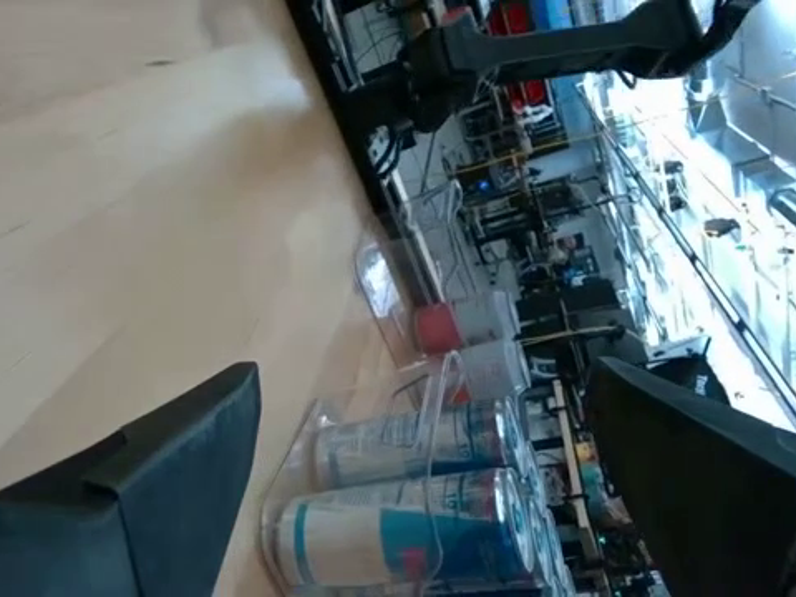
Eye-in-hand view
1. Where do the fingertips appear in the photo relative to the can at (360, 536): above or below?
above
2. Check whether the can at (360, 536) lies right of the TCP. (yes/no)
no
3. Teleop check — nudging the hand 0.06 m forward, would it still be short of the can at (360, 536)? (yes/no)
yes
